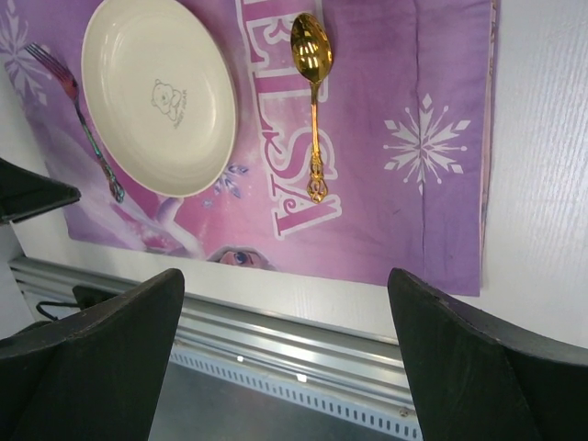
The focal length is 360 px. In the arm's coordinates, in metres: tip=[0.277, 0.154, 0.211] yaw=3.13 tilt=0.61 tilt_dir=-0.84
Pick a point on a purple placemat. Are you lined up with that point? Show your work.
Purple placemat: pixel (405, 98)
Where the gripper would land, going straight down: (384, 160)
Offset right in the image ≈ 0.011 m
Offset up in the image ≈ 0.052 m
Image right, in the arm's axes = (cos(yaw), sin(yaw)) = (cos(3.13), sin(3.13)) = (-1.000, 0.012)
Image up, in the arm's axes = (-sin(yaw), cos(yaw)) = (-0.012, -1.000)
Move = offset right · image right + offset up · image up = 0.011 · (-1.000, 0.012) + 0.052 · (-0.012, -1.000) = (-0.012, -0.052) m
Goal = tip + move = (0.277, 0.154) + (-0.012, -0.052) = (0.265, 0.102) m
Distance to move = √((-0.012)² + (-0.052)²) = 0.053 m
Lined up (within 0.02 m)? 0.053 ≥ 0.02, so no
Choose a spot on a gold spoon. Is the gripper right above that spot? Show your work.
Gold spoon: pixel (309, 41)
Where the gripper would land, going straight down: (384, 160)
Offset right in the image ≈ -0.064 m
Offset up in the image ≈ 0.091 m
Image right, in the arm's axes = (cos(yaw), sin(yaw)) = (cos(3.13), sin(3.13)) = (-1.000, 0.012)
Image up, in the arm's axes = (-sin(yaw), cos(yaw)) = (-0.012, -1.000)
Move = offset right · image right + offset up · image up = -0.064 · (-1.000, 0.012) + 0.091 · (-0.012, -1.000) = (0.063, -0.092) m
Goal = tip + move = (0.277, 0.154) + (0.063, -0.092) = (0.340, 0.062) m
Distance to move = √(0.063² + (-0.092)²) = 0.112 m
Lined up (within 0.02 m)? 0.112 ≥ 0.02, so no
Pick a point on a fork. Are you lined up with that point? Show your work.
Fork: pixel (66, 78)
Where the gripper would land, going straight down: (384, 160)
Offset right in the image ≈ -0.388 m
Offset up in the image ≈ 0.055 m
Image right, in the arm's axes = (cos(yaw), sin(yaw)) = (cos(3.13), sin(3.13)) = (-1.000, 0.012)
Image up, in the arm's axes = (-sin(yaw), cos(yaw)) = (-0.012, -1.000)
Move = offset right · image right + offset up · image up = -0.388 · (-1.000, 0.012) + 0.055 · (-0.012, -1.000) = (0.387, -0.060) m
Goal = tip + move = (0.277, 0.154) + (0.387, -0.060) = (0.664, 0.094) m
Distance to move = √(0.387² + (-0.060)²) = 0.392 m
Lined up (within 0.02 m)? 0.392 ≥ 0.02, so no
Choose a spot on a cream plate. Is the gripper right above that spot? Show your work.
Cream plate: pixel (158, 86)
Where the gripper would land, going straight down: (384, 160)
Offset right in the image ≈ -0.241 m
Offset up in the image ≈ 0.050 m
Image right, in the arm's axes = (cos(yaw), sin(yaw)) = (cos(3.13), sin(3.13)) = (-1.000, 0.012)
Image up, in the arm's axes = (-sin(yaw), cos(yaw)) = (-0.012, -1.000)
Move = offset right · image right + offset up · image up = -0.241 · (-1.000, 0.012) + 0.050 · (-0.012, -1.000) = (0.240, -0.053) m
Goal = tip + move = (0.277, 0.154) + (0.240, -0.053) = (0.517, 0.101) m
Distance to move = √(0.240² + (-0.053)²) = 0.246 m
Lined up (within 0.02 m)? 0.246 ≥ 0.02, so no
